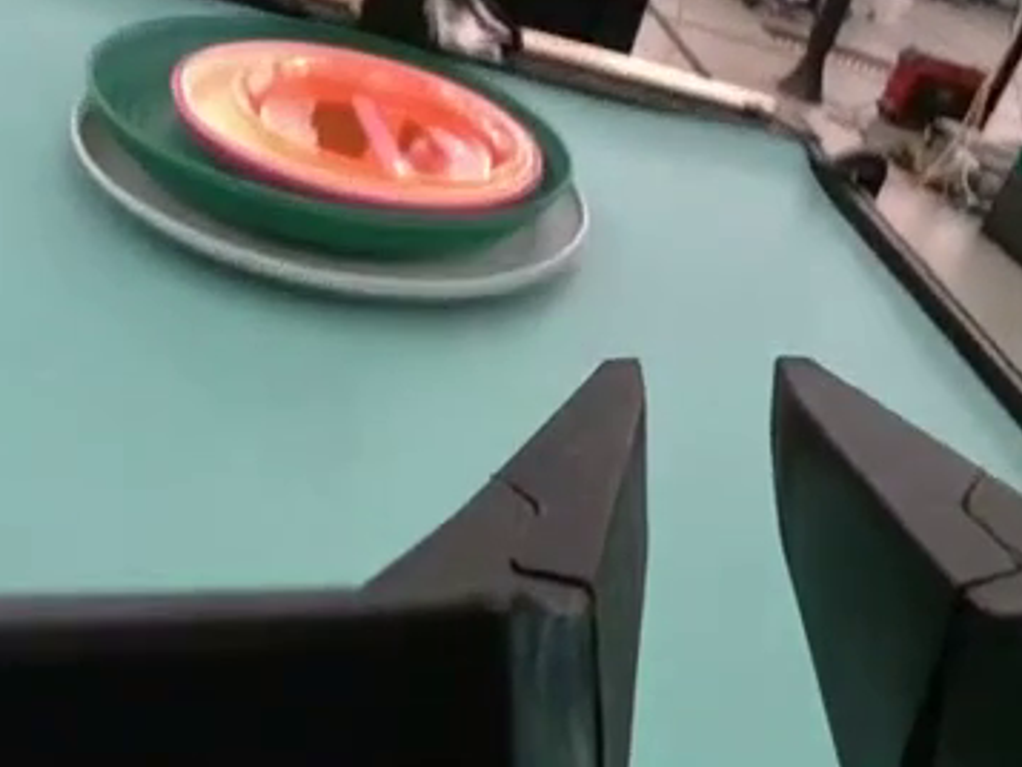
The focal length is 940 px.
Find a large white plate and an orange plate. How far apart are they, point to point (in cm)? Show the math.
Large white plate: at (528, 259), depth ≈ 46.4 cm
Orange plate: at (336, 121), depth ≈ 50.8 cm
Gap across the image ≈ 13.2 cm
Depth gap = 50.8 - 46.4 = 4.4 cm
Total distance = √(gap across the image² + depth gap²) = √(13.2² + 4.4²) = 13.9 cm
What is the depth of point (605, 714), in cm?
6.6
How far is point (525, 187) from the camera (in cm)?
48.5
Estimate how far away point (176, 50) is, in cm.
51.2
